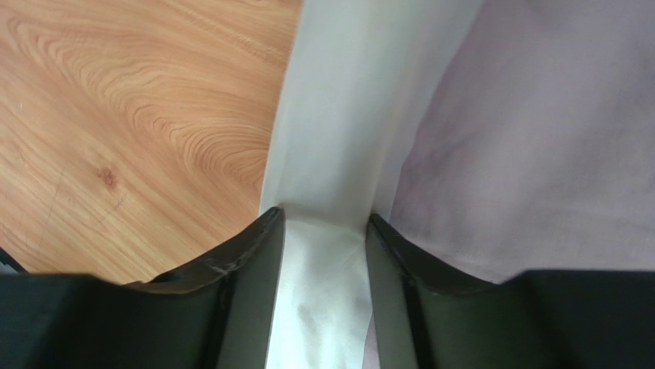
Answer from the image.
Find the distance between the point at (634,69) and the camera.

About 0.117 metres from the camera.

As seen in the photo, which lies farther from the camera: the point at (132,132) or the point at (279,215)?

It would be the point at (132,132).

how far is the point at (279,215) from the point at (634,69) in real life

Just about 0.146 metres.

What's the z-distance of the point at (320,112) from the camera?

Around 0.159 metres.

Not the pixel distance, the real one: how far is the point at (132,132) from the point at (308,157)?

Somewhere around 0.119 metres.

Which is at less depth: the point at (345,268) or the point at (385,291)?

The nearer one is the point at (385,291).

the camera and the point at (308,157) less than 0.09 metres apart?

no

